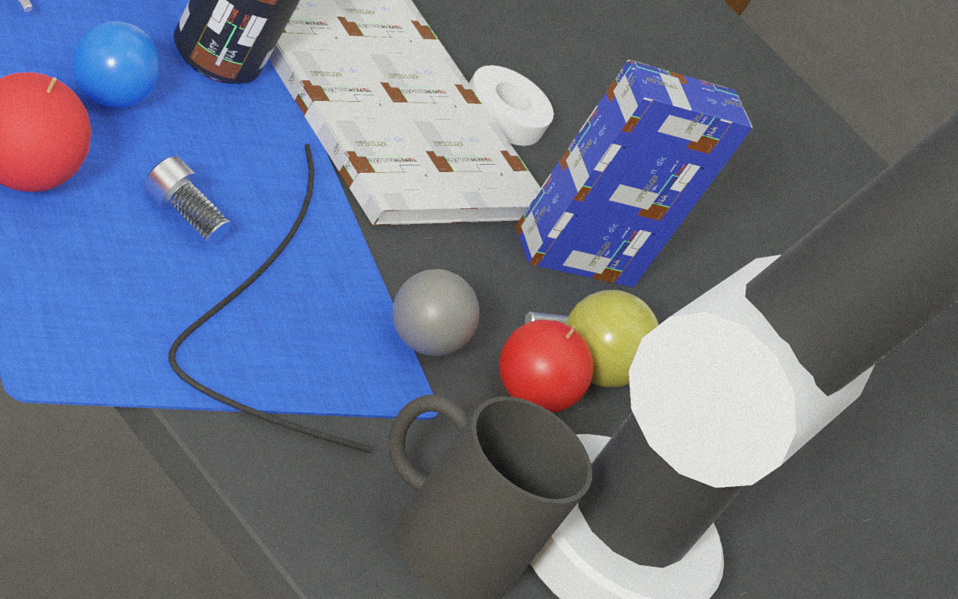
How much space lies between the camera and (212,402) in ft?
4.020

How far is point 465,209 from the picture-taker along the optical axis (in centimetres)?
147.3

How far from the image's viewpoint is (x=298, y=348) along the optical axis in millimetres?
1297

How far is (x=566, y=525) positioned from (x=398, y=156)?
345 mm

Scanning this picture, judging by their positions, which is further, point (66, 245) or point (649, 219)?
point (649, 219)

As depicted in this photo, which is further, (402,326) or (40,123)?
(402,326)

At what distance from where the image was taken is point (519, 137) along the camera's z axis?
158.7 centimetres

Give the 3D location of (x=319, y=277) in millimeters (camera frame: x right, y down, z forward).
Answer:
(-105, -15, 1357)

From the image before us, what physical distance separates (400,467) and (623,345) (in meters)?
0.220

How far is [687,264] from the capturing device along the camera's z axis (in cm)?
159.0

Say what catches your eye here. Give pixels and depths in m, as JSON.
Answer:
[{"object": "bolt", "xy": [185, 197], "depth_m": 1.315}]

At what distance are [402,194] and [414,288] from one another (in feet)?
0.450

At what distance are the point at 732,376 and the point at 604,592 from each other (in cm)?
17.1

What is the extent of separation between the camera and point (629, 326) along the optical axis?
4.533ft

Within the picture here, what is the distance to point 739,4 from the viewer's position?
9.846 ft

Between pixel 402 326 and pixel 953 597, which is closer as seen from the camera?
pixel 402 326

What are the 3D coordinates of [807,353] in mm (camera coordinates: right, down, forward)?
(181, 30, 1139)

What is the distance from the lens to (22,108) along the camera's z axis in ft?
4.034
